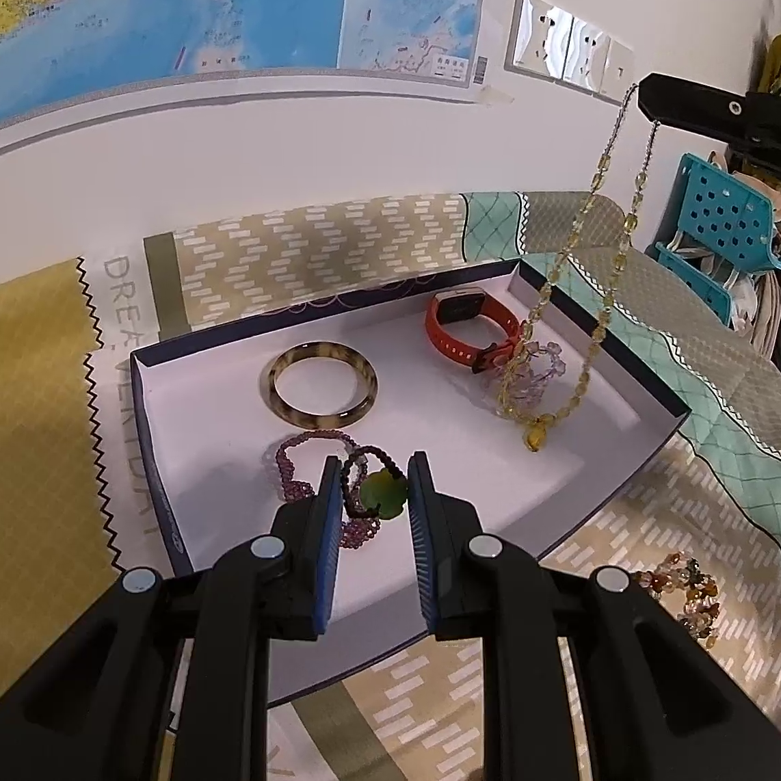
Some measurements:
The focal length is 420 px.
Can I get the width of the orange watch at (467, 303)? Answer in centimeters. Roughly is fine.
6 cm

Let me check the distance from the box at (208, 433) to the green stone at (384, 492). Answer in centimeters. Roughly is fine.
Approximately 12 cm.

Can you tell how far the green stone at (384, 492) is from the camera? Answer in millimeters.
Somewhere near 128 mm.

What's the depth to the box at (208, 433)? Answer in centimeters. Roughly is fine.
Approximately 21 cm.

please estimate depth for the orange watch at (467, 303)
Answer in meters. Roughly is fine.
Approximately 0.29 m.

